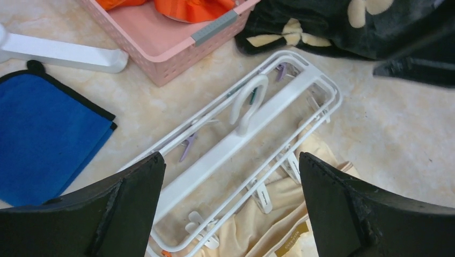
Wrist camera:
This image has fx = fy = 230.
[request] Considering only straight-line distance, is the blue cloth located at (x=56, y=132) more than 0.64 m from the gripper's fingertips? Answer yes or no.
[reply] No
[request] Right or left — which way should the gripper go to line up with the small white clip located at (x=261, y=195)?
[reply] Right
[request] Starting at the blue cloth located at (x=56, y=132) in the picture, would you move down or up to reach the small white clip located at (x=261, y=195)?
[reply] Down
